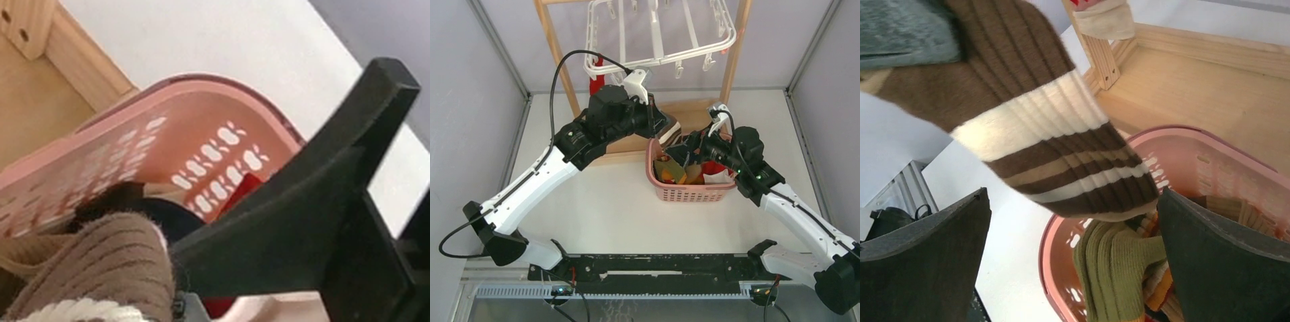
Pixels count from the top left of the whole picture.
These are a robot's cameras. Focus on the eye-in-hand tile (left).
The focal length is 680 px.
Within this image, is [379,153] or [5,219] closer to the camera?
[379,153]

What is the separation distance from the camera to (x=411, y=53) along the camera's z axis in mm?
780

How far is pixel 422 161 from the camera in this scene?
0.732m

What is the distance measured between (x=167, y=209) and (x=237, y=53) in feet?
0.989

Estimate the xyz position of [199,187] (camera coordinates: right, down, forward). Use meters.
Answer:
(-0.013, 0.020, 0.495)

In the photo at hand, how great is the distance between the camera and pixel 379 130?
0.233 meters

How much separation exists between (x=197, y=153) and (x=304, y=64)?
28.0 cm

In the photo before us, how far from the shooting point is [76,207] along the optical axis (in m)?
0.471

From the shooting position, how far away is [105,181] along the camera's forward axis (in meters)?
0.469

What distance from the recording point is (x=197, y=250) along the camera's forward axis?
0.246m

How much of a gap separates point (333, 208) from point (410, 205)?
47.4 cm

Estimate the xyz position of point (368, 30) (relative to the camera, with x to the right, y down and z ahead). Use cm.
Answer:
(17.2, -14.5, 80.1)

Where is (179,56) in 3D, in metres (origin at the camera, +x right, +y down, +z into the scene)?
(-0.035, -0.098, 0.655)

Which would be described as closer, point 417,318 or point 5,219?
point 417,318

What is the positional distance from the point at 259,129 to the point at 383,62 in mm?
203

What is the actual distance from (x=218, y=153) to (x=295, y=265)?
0.212m

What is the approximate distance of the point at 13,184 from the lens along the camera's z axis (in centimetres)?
35.5

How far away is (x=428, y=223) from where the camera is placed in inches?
9.37

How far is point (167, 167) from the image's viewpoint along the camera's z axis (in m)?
0.492

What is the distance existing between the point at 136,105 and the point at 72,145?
0.049 metres
